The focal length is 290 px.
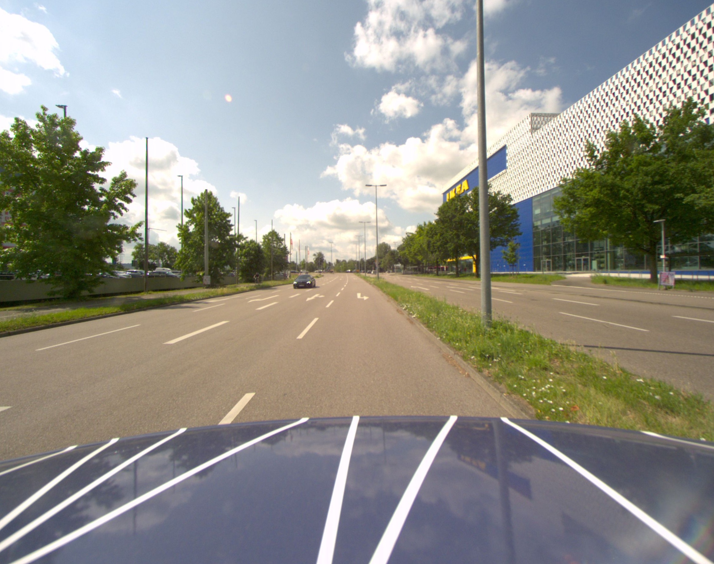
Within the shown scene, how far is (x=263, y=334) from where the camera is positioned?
788 cm

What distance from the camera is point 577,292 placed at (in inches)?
786

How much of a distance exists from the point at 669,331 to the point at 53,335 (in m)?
17.5

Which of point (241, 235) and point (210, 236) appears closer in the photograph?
point (210, 236)

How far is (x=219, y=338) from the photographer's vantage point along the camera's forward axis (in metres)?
7.72

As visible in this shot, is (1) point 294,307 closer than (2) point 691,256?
Yes

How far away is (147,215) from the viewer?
20.8 metres

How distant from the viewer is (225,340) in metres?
7.40

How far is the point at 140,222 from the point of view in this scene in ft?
60.1

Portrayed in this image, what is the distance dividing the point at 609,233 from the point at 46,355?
36427 millimetres

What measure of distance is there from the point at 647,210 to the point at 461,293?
629 inches

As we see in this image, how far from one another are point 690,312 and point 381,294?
552 inches

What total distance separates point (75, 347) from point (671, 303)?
22667mm

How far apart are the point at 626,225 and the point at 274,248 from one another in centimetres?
5121

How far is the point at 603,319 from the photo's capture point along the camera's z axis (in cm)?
954

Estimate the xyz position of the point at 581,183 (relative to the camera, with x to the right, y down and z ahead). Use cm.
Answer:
(2095, -919, 2673)

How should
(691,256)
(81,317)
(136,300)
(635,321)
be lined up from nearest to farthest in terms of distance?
(635,321)
(81,317)
(136,300)
(691,256)

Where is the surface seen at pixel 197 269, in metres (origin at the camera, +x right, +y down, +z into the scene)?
(-15.71, -1.30, 28.33)

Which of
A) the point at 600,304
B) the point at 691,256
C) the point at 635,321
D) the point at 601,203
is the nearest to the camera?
the point at 635,321

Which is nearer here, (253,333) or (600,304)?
(253,333)

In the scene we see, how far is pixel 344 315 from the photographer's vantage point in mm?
11004

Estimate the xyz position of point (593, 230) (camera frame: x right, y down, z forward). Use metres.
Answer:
(22.00, -4.78, 26.71)

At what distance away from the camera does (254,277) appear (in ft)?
145
